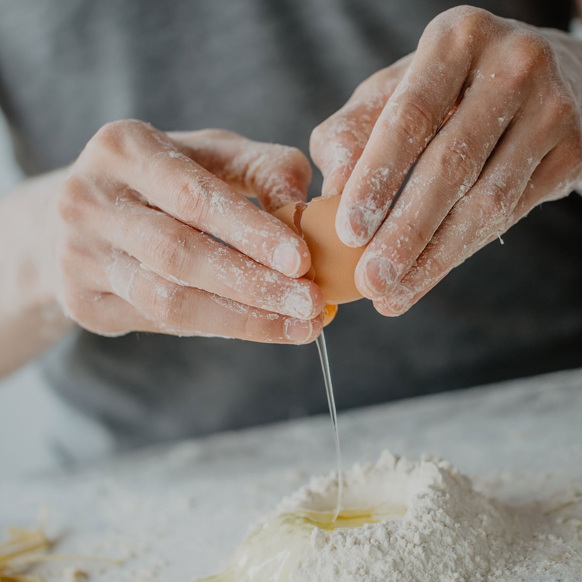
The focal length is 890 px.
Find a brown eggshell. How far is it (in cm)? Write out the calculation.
Pixel: (325, 248)
Edges: (307, 205), (349, 301)
Span in the image = √((349 - 307)² + (301 - 205)²) = 105 px
Actual span ≈ 4.3 cm
Distance = focal length · actual span / span in the image = 890 · 4.3 / 105 = 36.4 cm
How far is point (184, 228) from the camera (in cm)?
36.3
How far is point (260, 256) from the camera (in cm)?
35.2
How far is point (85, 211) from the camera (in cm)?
38.6
